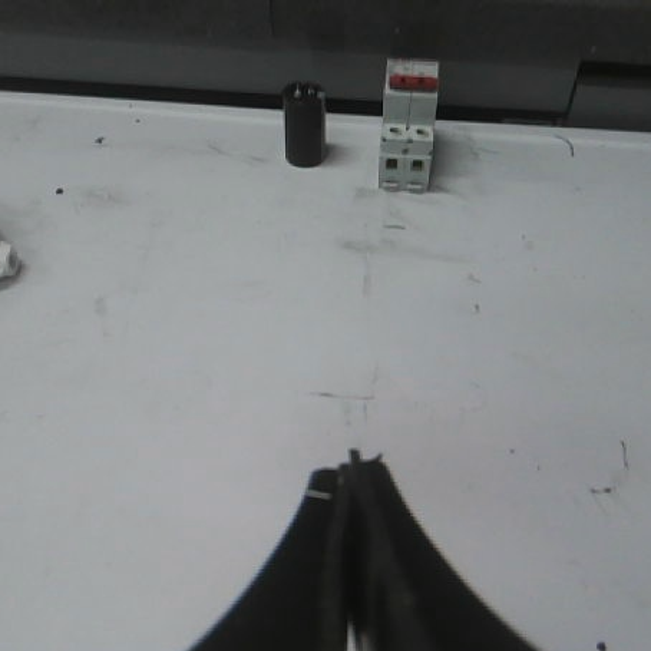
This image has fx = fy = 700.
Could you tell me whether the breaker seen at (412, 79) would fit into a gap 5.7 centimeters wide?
Yep
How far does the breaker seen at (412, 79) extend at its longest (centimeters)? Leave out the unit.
8.7
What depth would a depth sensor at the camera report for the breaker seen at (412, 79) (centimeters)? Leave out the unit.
47.4
